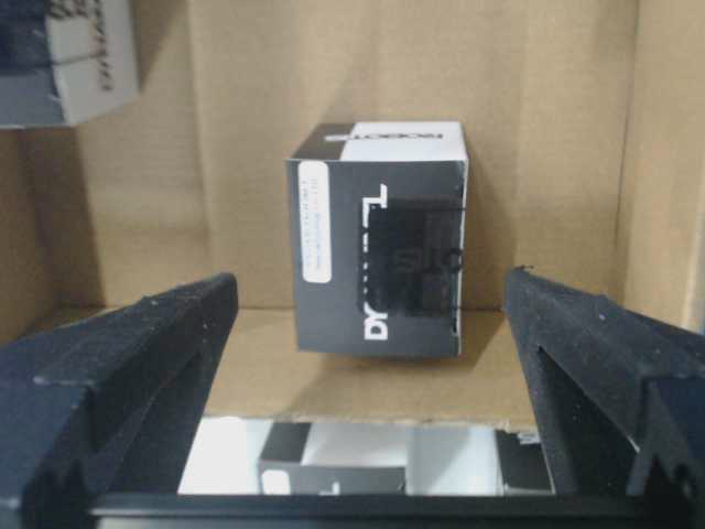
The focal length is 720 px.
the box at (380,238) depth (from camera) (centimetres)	19.3
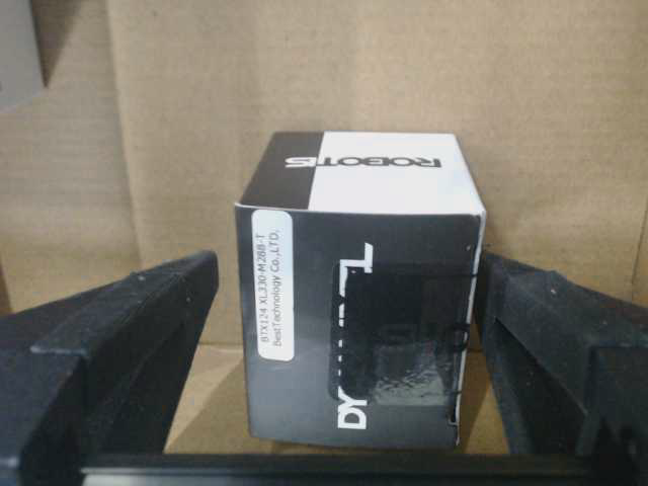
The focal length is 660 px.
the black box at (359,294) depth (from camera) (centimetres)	13.1
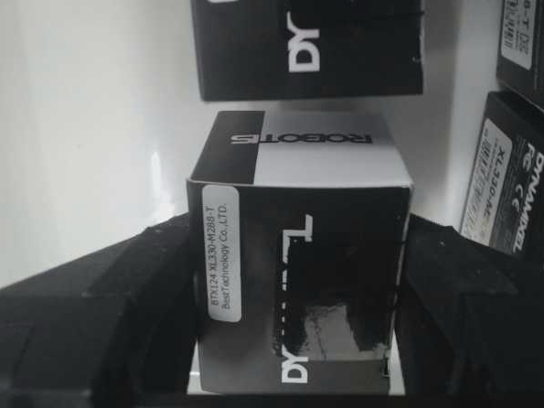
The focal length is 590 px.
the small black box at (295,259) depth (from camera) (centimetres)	12.8
